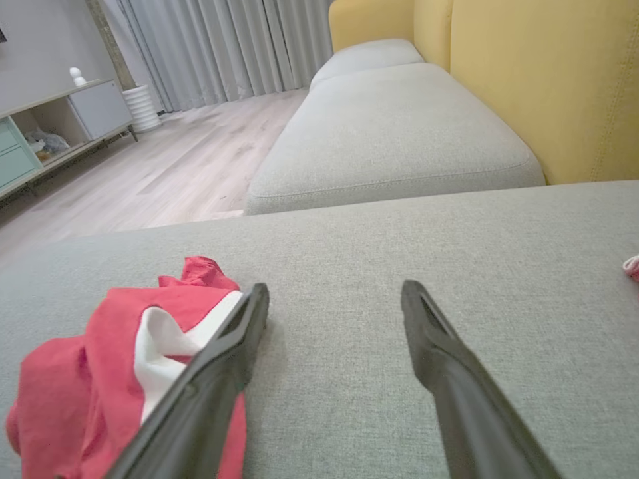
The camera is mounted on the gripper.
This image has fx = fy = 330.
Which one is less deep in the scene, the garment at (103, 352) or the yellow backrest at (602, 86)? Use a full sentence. Comparing the garment at (103, 352) and the yellow backrest at (602, 86), the smaller distance from the camera belongs to the garment.
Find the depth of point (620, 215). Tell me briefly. The distance from the camera to point (620, 215) is 320 mm.
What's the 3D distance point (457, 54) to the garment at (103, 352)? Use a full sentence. Between point (457, 54) and the garment at (103, 352), the distance is 1453 mm.
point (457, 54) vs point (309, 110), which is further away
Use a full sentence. Looking at point (457, 54) and point (309, 110), the one further back is point (457, 54).
